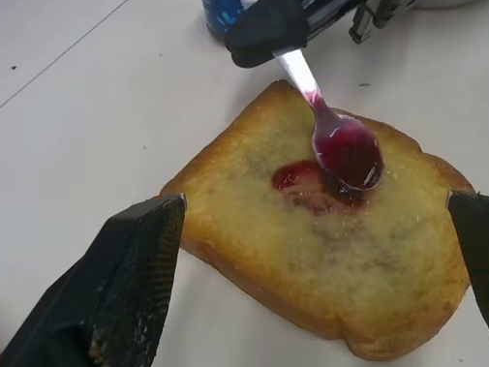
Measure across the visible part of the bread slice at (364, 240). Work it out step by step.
Real span ≈ 13.7 cm
Endpoints: (216, 138), (457, 304)
Span in pixels = √((457 - 216)² + (304 - 138)²) = 293 px
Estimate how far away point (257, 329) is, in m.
0.17
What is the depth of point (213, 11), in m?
0.26
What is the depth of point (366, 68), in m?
0.27
